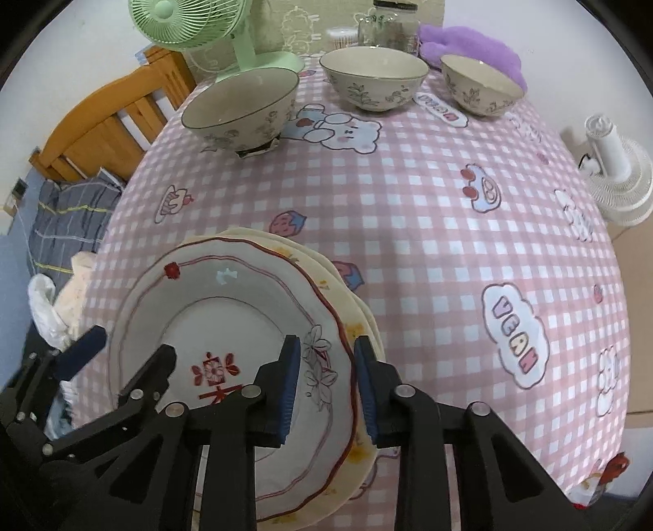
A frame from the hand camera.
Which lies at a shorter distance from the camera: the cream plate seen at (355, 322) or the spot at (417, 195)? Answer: cream plate seen at (355, 322)
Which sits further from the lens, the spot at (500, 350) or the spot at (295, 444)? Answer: spot at (500, 350)
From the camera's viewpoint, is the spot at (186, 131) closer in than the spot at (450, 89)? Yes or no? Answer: no
